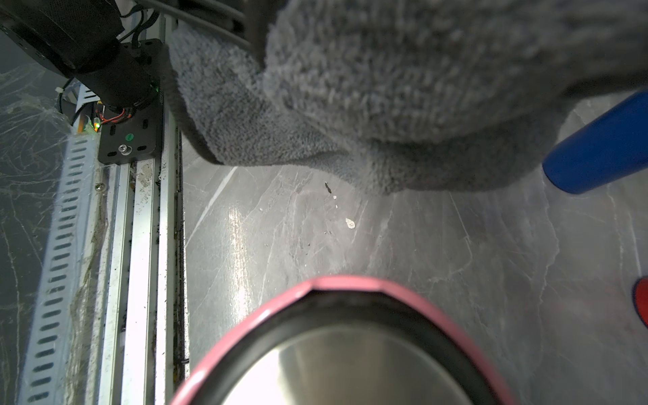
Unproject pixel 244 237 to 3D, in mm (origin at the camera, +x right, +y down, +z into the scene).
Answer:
(-105, 44, 266)

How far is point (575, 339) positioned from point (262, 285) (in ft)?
1.081

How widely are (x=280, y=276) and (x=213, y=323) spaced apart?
0.080 meters

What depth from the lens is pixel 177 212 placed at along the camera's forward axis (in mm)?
277

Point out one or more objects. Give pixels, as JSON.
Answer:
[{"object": "grey fluffy cloth", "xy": [385, 88]}, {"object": "thermos", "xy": [245, 323]}]

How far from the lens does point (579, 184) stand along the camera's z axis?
0.261m

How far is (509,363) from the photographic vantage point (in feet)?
0.738

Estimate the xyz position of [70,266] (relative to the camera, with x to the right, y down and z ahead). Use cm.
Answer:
(-29.2, 7.1, 25.0)

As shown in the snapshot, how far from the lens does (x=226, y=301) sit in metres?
0.242

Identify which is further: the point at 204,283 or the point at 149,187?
the point at 149,187

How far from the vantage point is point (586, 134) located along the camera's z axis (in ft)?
0.806

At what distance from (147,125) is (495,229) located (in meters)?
0.469

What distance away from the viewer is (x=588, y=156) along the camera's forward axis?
0.240 metres

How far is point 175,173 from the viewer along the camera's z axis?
295mm

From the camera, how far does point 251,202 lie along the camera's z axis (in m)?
0.281

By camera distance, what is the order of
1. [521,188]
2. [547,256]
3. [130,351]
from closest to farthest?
1. [130,351]
2. [547,256]
3. [521,188]

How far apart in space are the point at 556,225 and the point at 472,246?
0.367 feet

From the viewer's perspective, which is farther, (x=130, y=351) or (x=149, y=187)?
(x=149, y=187)
